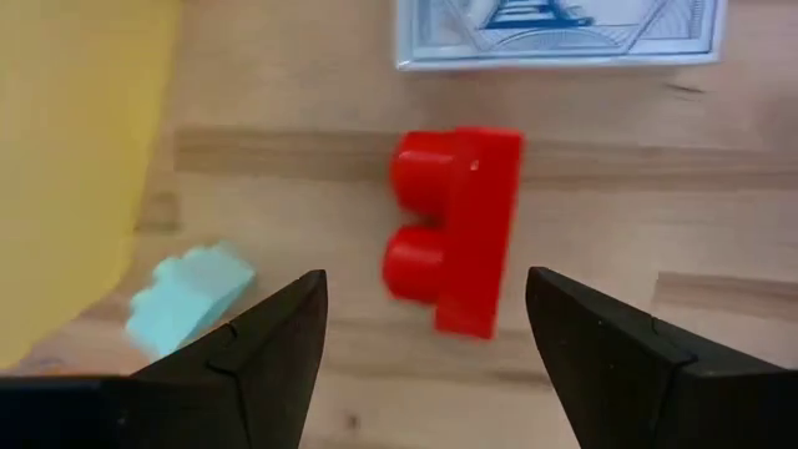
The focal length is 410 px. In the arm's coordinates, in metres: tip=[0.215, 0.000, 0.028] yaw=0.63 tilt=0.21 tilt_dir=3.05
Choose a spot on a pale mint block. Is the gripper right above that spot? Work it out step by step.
Pale mint block: pixel (201, 280)
Spot straight below the gripper: (442, 261)
Offset right in the picture ≈ -0.090 m
Offset up in the picture ≈ -0.013 m
Picture right, in the arm's axes = (cos(yaw), sin(yaw)) = (cos(0.63), sin(0.63)) = (0.808, 0.589)
Picture up, in the arm's axes = (-sin(yaw), cos(yaw)) = (-0.589, 0.808)
Move = offset right × picture right + offset up × picture up = -0.090 × (0.808, 0.589) + (-0.013) × (-0.589, 0.808) = (-0.065, -0.064) m
Target = tip + move = (0.215, 0.000) + (-0.065, -0.064) = (0.150, -0.064) m
Length of the move = √((-0.065)² + (-0.064)²) = 0.091 m
Lined up (within 0.02 m)? 0.091 ≥ 0.02, so no
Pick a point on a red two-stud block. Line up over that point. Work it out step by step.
Red two-stud block: pixel (453, 167)
Spot straight below the gripper: (442, 261)
Offset right in the picture ≈ 0.002 m
Offset up in the picture ≈ 0.030 m
Picture right, in the arm's axes = (cos(yaw), sin(yaw)) = (cos(0.63), sin(0.63)) = (0.808, 0.589)
Picture up, in the arm's axes = (-sin(yaw), cos(yaw)) = (-0.589, 0.808)
Move = offset right × picture right + offset up × picture up = 0.002 × (0.808, 0.589) + 0.030 × (-0.589, 0.808) = (-0.016, 0.025) m
Target = tip + move = (0.215, 0.000) + (-0.016, 0.025) = (0.199, 0.025) m
Length of the move = √((-0.016)² + 0.025²) = 0.030 m
Lined up before the move (within 0.02 m)? 0.030 ≥ 0.02, so no
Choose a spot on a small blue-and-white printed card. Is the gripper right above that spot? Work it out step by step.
Small blue-and-white printed card: pixel (455, 33)
Spot straight below the gripper: (442, 261)
Offset right in the picture ≈ 0.002 m
Offset up in the picture ≈ 0.072 m
Picture right, in the arm's axes = (cos(yaw), sin(yaw)) = (cos(0.63), sin(0.63)) = (0.808, 0.589)
Picture up, in the arm's axes = (-sin(yaw), cos(yaw)) = (-0.589, 0.808)
Move = offset right × picture right + offset up × picture up = 0.002 × (0.808, 0.589) + 0.072 × (-0.589, 0.808) = (-0.041, 0.059) m
Target = tip + move = (0.215, 0.000) + (-0.041, 0.059) = (0.174, 0.059) m
Length of the move = √((-0.041)² + 0.059²) = 0.072 m
Lined up (within 0.02 m)? 0.072 ≥ 0.02, so no
